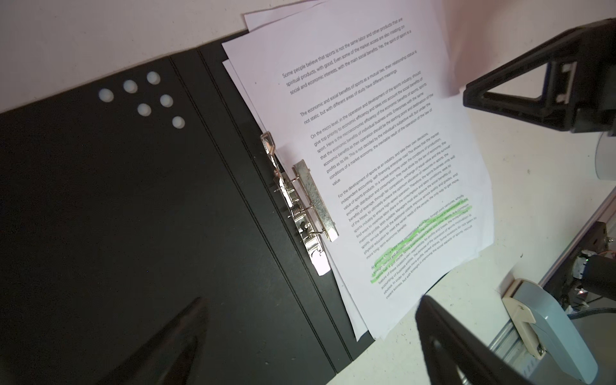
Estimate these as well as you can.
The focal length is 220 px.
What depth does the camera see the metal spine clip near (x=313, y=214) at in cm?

By my estimate, the metal spine clip is 19.6 cm from the camera.

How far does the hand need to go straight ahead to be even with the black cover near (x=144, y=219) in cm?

To be level with the black cover near (x=144, y=219), the gripper must still advance 6.7 cm.

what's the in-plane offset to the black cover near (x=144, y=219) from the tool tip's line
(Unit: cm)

The planar move that aligns the end effector with the black cover near (x=144, y=219) is 11.5 cm left and 0.1 cm up.

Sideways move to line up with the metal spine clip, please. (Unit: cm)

Centering the tool tip on the metal spine clip calls for a sideways translation of 0.6 cm right.

